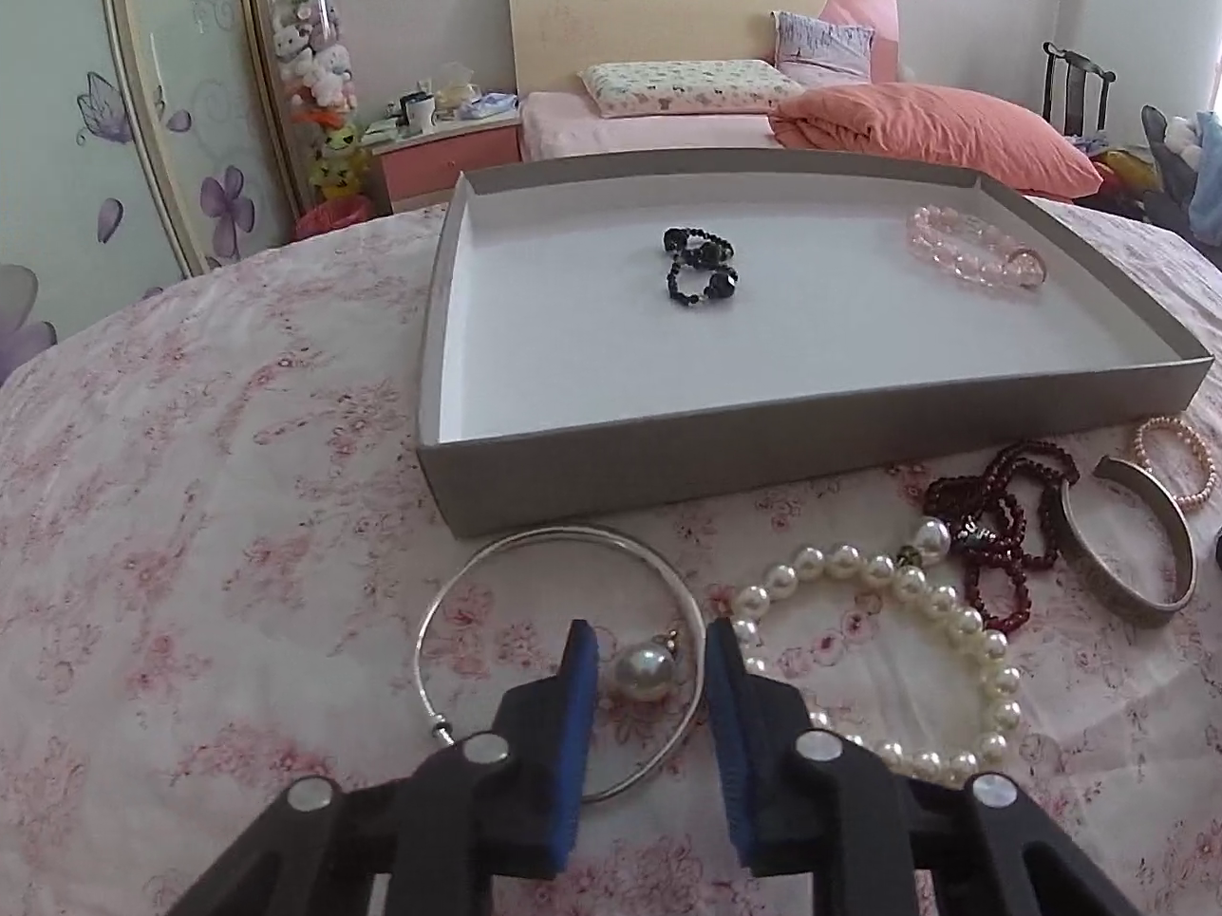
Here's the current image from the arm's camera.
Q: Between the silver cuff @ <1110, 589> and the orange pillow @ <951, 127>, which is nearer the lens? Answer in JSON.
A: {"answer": "silver cuff"}
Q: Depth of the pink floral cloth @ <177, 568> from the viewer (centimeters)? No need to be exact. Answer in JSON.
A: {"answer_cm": 14}
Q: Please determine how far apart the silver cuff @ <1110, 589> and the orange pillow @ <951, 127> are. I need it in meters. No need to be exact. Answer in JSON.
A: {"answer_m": 1.21}
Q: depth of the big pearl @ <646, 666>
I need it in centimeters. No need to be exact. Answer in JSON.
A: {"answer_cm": 12}
